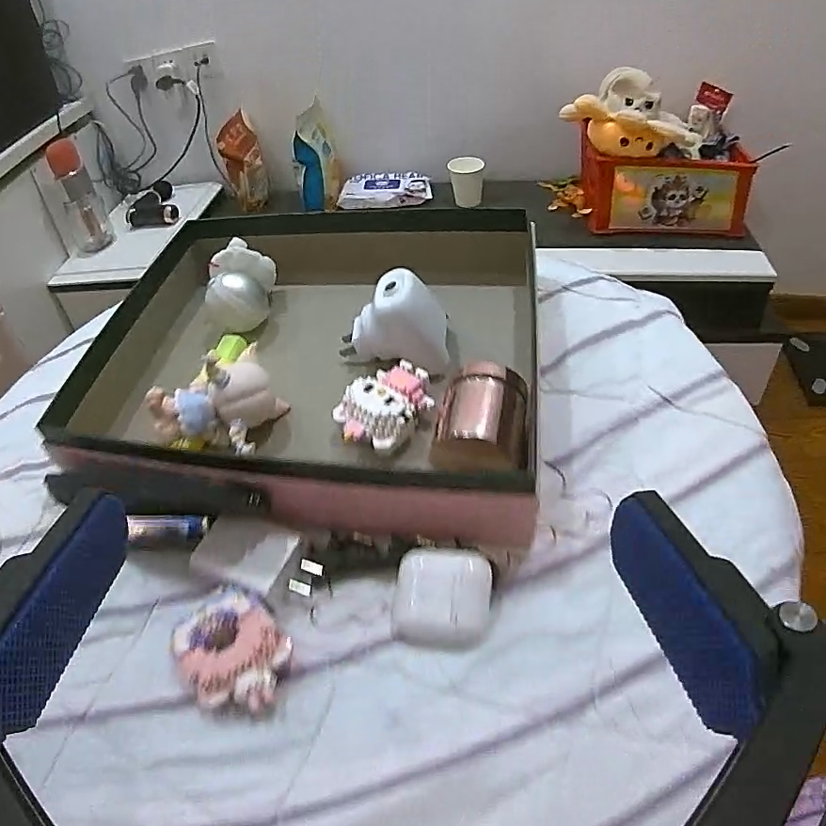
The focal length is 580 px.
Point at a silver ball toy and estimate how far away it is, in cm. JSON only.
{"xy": [238, 289], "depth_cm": 39.8}
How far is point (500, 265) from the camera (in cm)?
42.2
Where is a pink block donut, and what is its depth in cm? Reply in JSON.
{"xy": [232, 644], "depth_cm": 22.7}
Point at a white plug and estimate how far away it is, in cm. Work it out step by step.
Location: (399, 318)
Edge pixels: (399, 359), (416, 276)
Size in pixels = √((416 - 399)² + (359 - 276)²) = 85 px
True size ≈ 5.1 cm
Distance = focal length × true size / size in pixels = 580 × 5.1 / 85 = 34.8 cm
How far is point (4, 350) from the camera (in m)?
1.070
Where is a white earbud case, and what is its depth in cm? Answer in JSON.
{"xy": [439, 595], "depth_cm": 23.3}
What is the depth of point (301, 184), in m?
1.173
